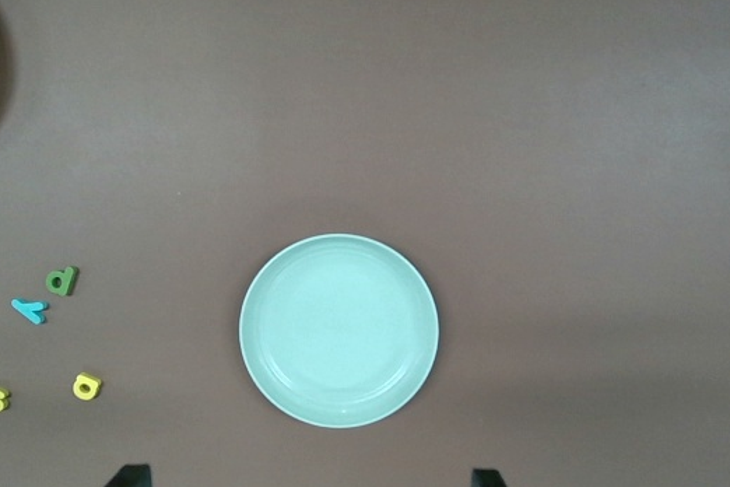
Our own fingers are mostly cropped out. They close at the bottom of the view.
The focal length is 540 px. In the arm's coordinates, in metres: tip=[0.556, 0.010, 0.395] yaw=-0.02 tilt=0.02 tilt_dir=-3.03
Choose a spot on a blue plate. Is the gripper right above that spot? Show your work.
Blue plate: at (340, 316)
Where the gripper would land: (343, 296)
Offset right in the picture ≈ -0.004 m
Offset up in the picture ≈ -0.021 m
Picture right, in the arm's axes = (cos(yaw), sin(yaw)) = (cos(-0.02), sin(-0.02)) = (1.000, -0.020)
Picture up, in the arm's axes = (-sin(yaw), cos(yaw)) = (0.020, 1.000)
Move = offset right · picture right + offset up · picture up = -0.004 · (1.000, -0.020) + (-0.021) · (0.020, 1.000) = (-0.004, -0.021) m
Goal = tip + move = (0.556, 0.010) + (-0.004, -0.021) = (0.552, -0.011) m
Length of the move = √((-0.004)² + (-0.021)²) = 0.021 m
Lined up (within 0.02 m)? 0.021 ≥ 0.02, so no
